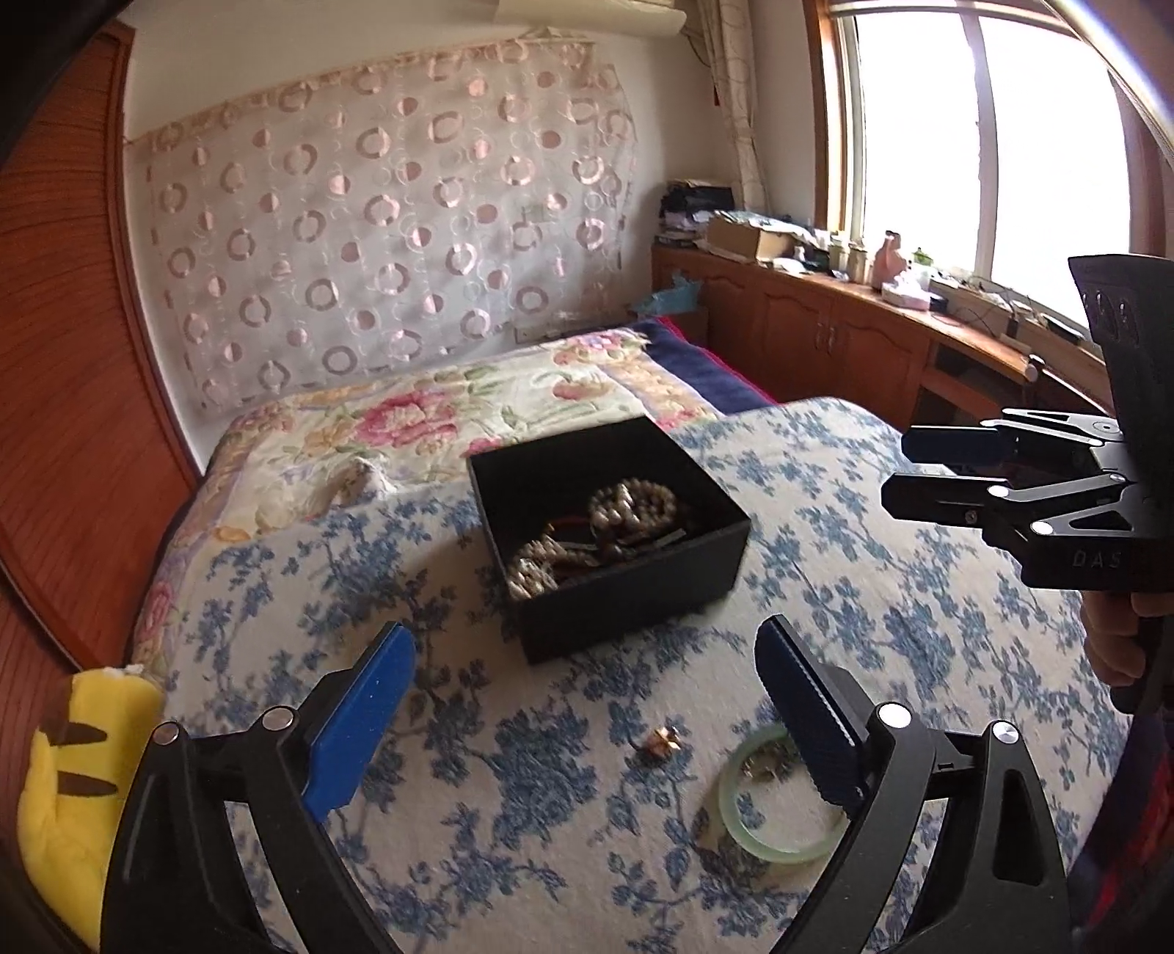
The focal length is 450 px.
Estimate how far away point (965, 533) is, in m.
0.278
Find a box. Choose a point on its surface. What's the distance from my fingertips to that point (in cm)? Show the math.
Where the fingertips would meet: at (585, 617), depth ≈ 13.1 cm
Box: at (523, 485), depth ≈ 30.2 cm
Forward = object depth − fingertip depth = 30.2 − 13.1 = 17.1 cm
Right of the fingertips ≈ -4.2 cm
Down from the fingertips ≈ -4.4 cm
Straight-line distance = √(forward² + right² + down²) = √(17.1² + (-4.2)² + (-4.4)²) = 18.1 cm
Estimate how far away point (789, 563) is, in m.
0.272
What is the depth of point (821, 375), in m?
1.417
